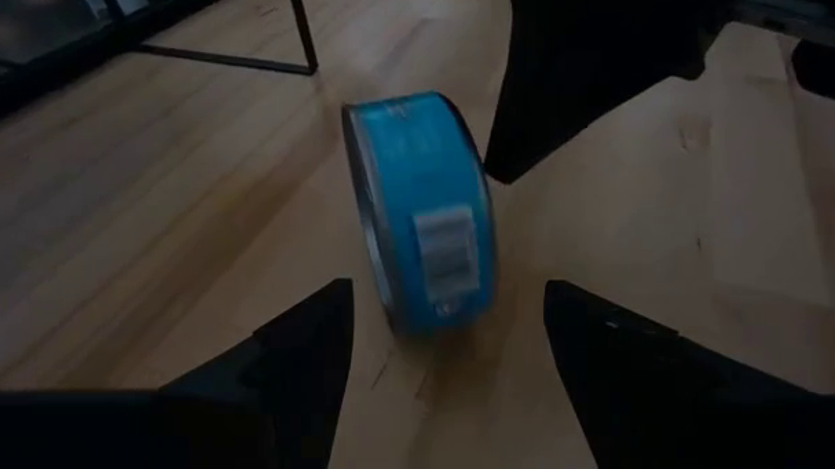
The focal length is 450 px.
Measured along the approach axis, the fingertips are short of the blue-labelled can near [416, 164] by 1.2 in.
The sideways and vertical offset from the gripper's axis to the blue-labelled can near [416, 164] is 0.4 in to the left and 1.1 in up.
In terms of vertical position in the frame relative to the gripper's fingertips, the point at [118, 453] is further down.
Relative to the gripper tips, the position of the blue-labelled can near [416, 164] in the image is higher.
